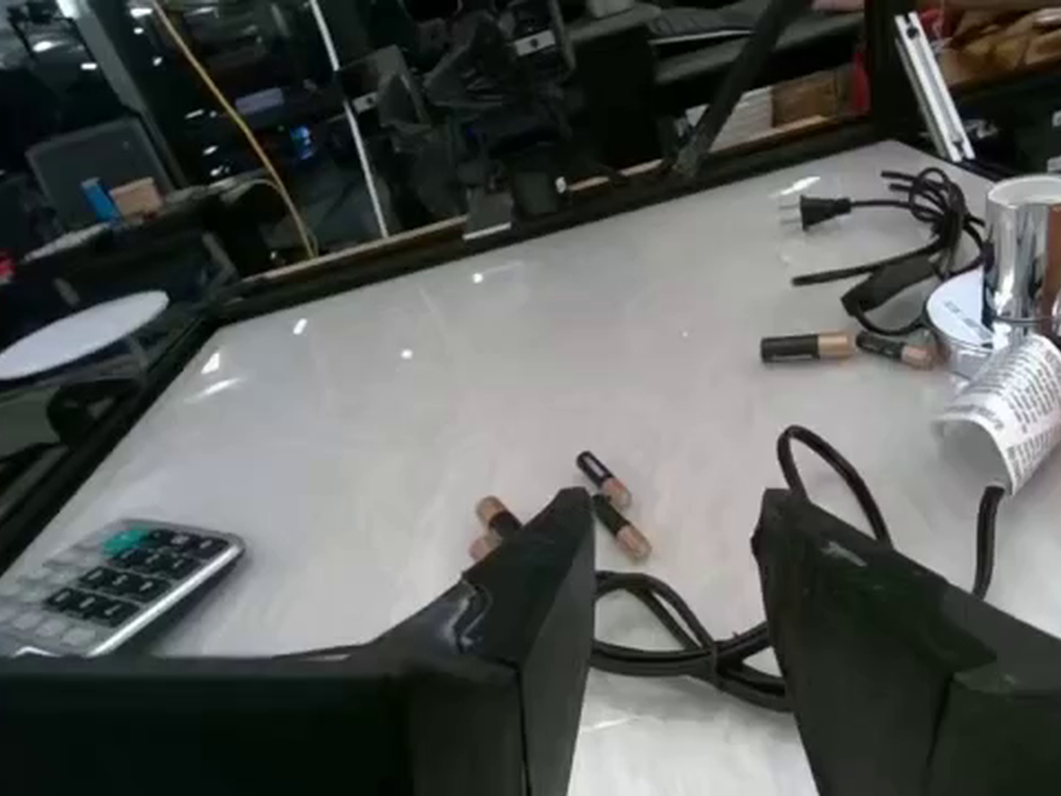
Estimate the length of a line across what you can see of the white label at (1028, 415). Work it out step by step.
Real size ~ 3.8 cm
Endpoints: (983, 374), (1057, 442)
Apparent size = sqrt((1057 - 983)**2 + (442 - 374)**2) = 100 px
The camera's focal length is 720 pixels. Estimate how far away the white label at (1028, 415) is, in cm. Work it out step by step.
Distance = focal length * real size / apparent size = 720 * 3.8 / 100 = 27.4 cm
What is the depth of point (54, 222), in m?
2.217
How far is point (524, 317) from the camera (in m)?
0.563
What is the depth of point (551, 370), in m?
0.473
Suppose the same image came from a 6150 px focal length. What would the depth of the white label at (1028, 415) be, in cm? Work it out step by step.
Distance = focal length * real size / apparent size = 6150 * 3.8 / 100 = 233.7 cm
